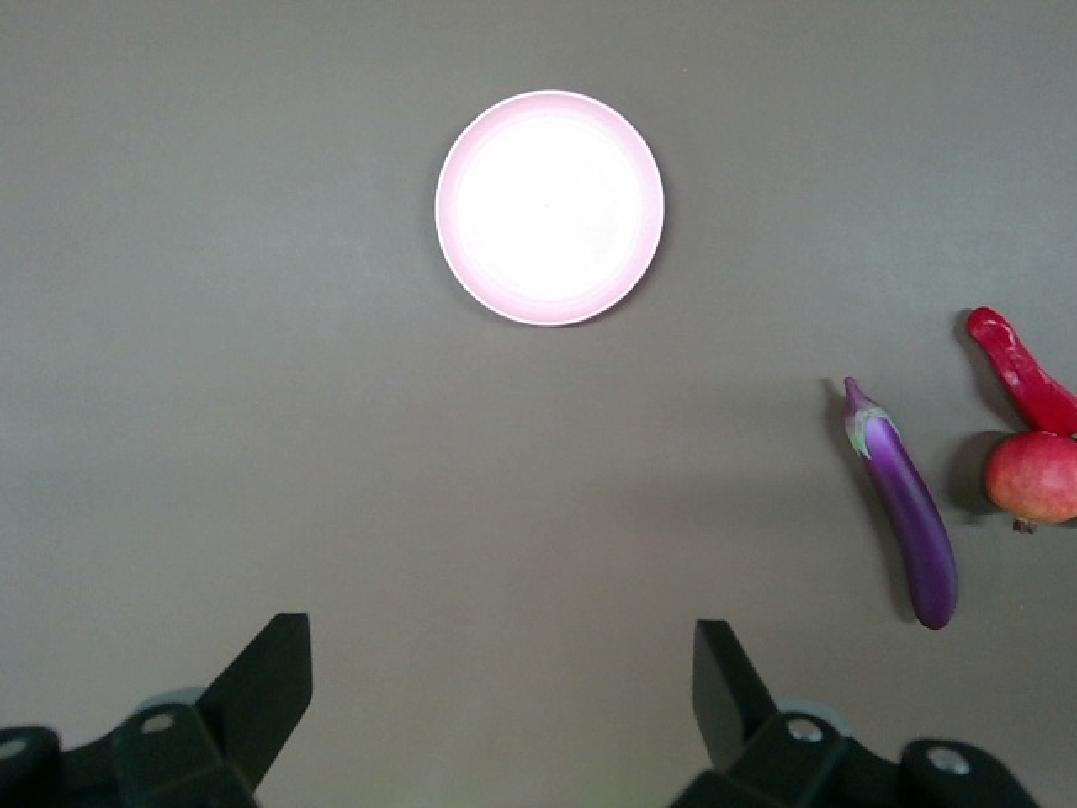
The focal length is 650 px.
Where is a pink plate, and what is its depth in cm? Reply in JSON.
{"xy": [547, 206], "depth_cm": 57.7}
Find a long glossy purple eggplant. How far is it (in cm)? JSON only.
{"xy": [872, 433], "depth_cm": 56.0}
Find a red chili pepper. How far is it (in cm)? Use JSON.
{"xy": [1040, 399], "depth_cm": 56.1}
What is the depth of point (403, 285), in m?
0.600
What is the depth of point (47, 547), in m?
0.656
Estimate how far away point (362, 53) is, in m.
0.574
